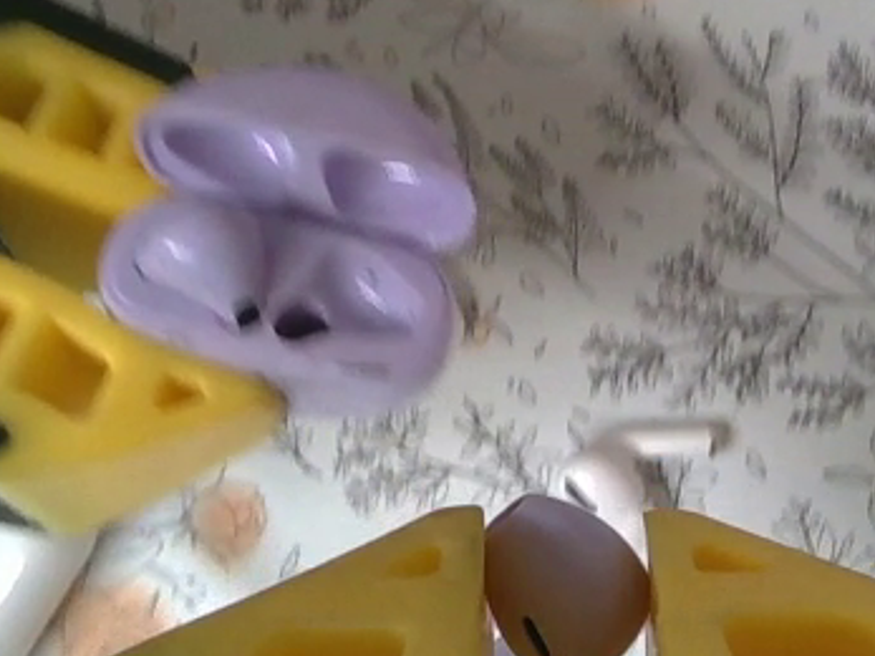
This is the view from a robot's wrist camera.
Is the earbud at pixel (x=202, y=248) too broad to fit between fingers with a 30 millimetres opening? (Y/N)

N

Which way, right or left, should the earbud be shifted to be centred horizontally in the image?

right

